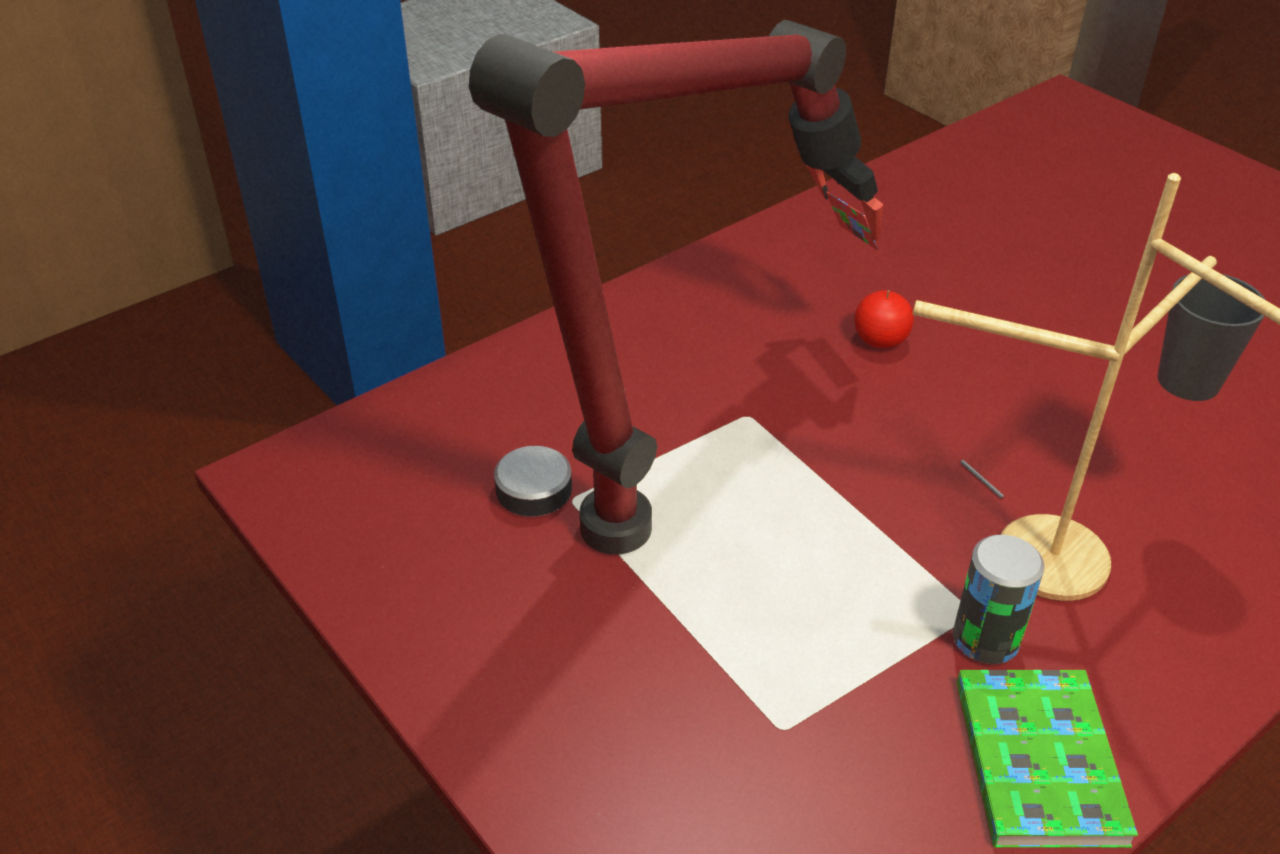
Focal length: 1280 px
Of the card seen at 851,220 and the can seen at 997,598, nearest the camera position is the can.
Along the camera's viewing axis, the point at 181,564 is 2.44 meters out.
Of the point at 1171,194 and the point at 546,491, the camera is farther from the point at 546,491.
